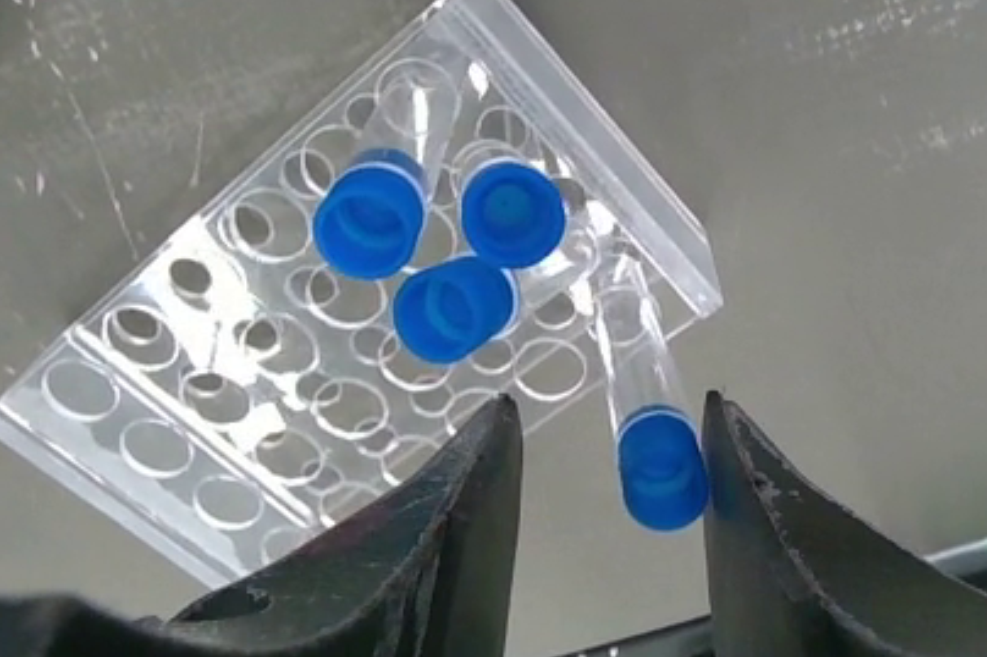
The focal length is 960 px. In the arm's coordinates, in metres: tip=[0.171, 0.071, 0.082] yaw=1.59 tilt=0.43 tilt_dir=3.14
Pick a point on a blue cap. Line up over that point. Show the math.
Blue cap: at (663, 470)
Where the gripper would land: (614, 276)
Offset right in the picture ≈ 0.006 m
Offset up in the picture ≈ 0.005 m (measured in the arm's xy plane; from this camera angle, the point appears below the landing spot)
Picture right, in the arm's axes = (cos(yaw), sin(yaw)) = (cos(1.59), sin(1.59)) = (-0.019, 1.000)
Picture up, in the arm's axes = (-sin(yaw), cos(yaw)) = (-1.000, -0.019)
Move = offset right × picture right + offset up × picture up = 0.006 × (-0.019, 1.000) + 0.005 × (-1.000, -0.019) = (-0.005, 0.006) m
New position = tip + move = (0.171, 0.071) + (-0.005, 0.006) = (0.166, 0.077) m
Length of the move = √((-0.005)² + 0.006²) = 0.008 m
Lined up to begin with (within 0.02 m)? 0.008 < 0.02, so yes
